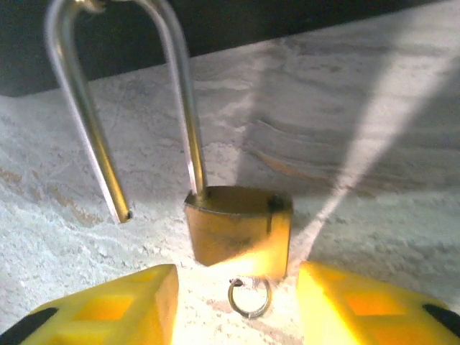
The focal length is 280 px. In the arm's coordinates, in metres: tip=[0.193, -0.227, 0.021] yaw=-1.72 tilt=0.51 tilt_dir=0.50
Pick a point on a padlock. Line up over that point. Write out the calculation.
Padlock: pixel (241, 230)
Spot straight below the gripper: (245, 269)
Offset right in the image ≈ 0.006 m
Offset up in the image ≈ 0.020 m
Image right, in the arm's axes = (cos(yaw), sin(yaw)) = (cos(-1.72), sin(-1.72)) = (-0.149, -0.989)
Image up, in the arm's axes = (-sin(yaw), cos(yaw)) = (0.989, -0.149)
Move = offset right · image right + offset up · image up = 0.006 · (-0.149, -0.989) + 0.020 · (0.989, -0.149) = (0.019, -0.009) m
Goal = tip + move = (0.193, -0.227) + (0.019, -0.009) = (0.212, -0.236) m
Length of the move = √(0.019² + (-0.009)²) = 0.021 m
Lined up already (within 0.02 m)? 0.021 ≥ 0.02, so no
